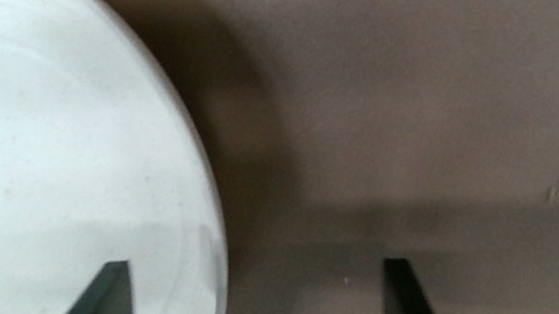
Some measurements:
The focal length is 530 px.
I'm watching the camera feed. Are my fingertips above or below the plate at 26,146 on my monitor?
Below.
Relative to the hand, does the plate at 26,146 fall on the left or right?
Left.
